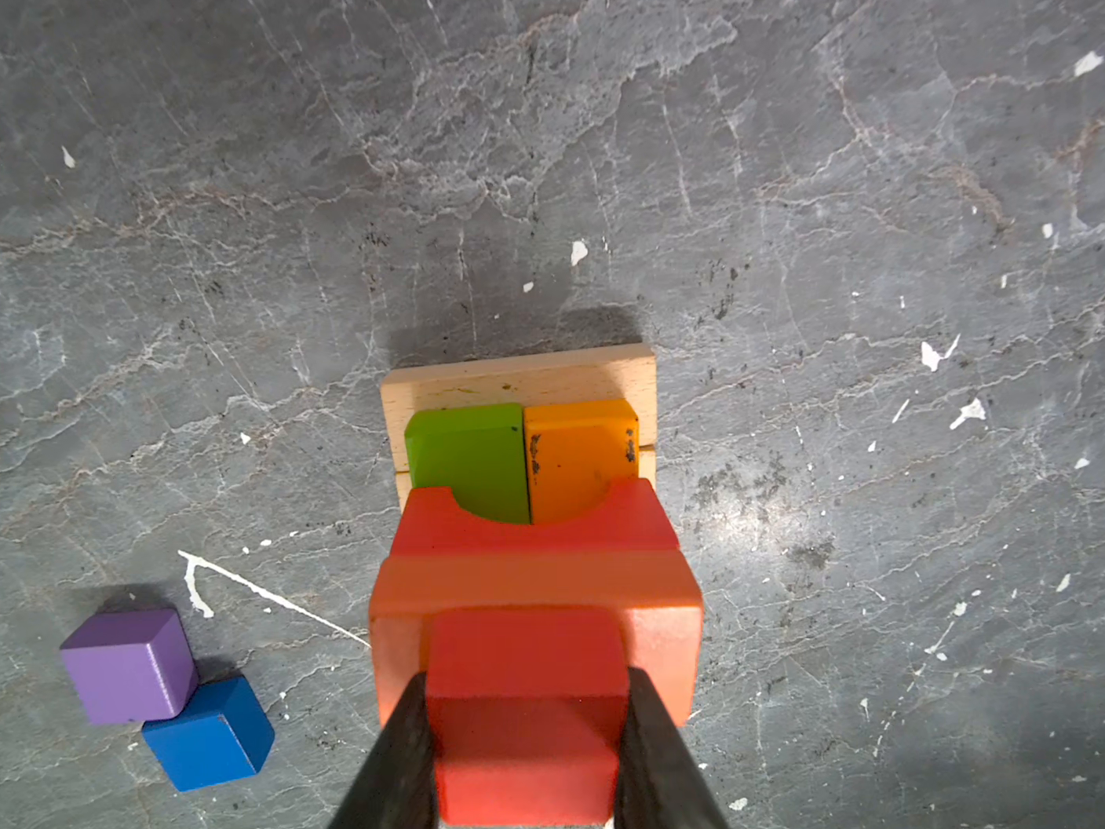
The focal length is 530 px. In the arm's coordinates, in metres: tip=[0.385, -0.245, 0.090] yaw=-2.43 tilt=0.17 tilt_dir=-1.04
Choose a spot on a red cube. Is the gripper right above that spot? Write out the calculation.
Red cube: pixel (523, 761)
Spot straight below the gripper: (525, 710)
Offset right in the image ≈ -0.001 m
Offset up in the image ≈ 0.003 m
Image right, in the arm's axes = (cos(yaw), sin(yaw)) = (cos(-2.43), sin(-2.43)) = (-0.757, -0.653)
Image up, in the arm's axes = (-sin(yaw), cos(yaw)) = (0.653, -0.757)
Move = offset right × image right + offset up × image up = -0.001 × (-0.757, -0.653) + 0.003 × (0.653, -0.757) = (0.003, -0.002) m
Goal = tip + move = (0.385, -0.245) + (0.003, -0.002) = (0.388, -0.247) m
Distance to move = √(0.003² + (-0.002)²) = 0.004 m
Lined up (within 0.02 m)? 0.004 < 0.02, so yes
